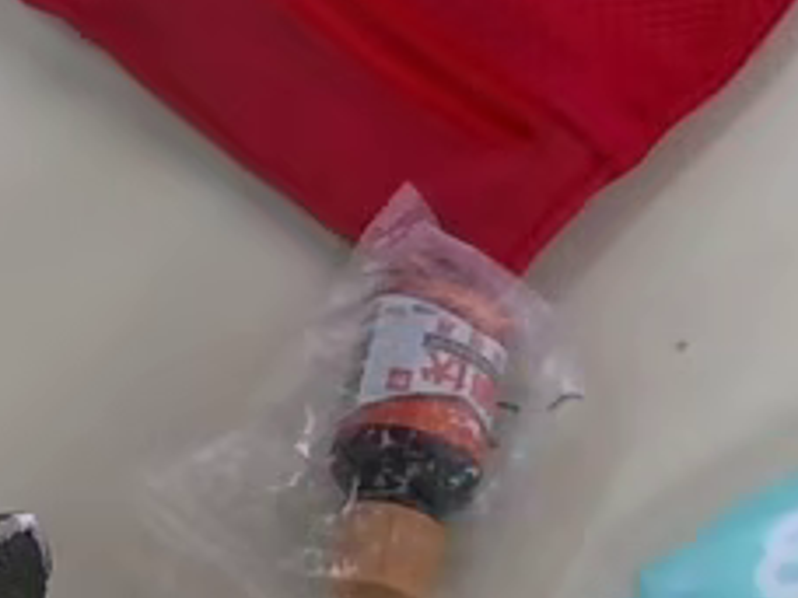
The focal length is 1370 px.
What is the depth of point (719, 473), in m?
0.249
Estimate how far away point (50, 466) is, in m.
0.264
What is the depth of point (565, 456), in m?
0.253
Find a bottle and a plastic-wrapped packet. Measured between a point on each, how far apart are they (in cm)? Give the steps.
Bottle: at (411, 452), depth ≈ 24.4 cm
Plastic-wrapped packet: at (341, 536), depth ≈ 24.6 cm
Gap across the image ≈ 2.0 cm
Depth gap = 24.6 - 24.4 = 0.2 cm
Total distance = √(gap across the image² + depth gap²) = √(2.0² + 0.2²) = 2.0 cm
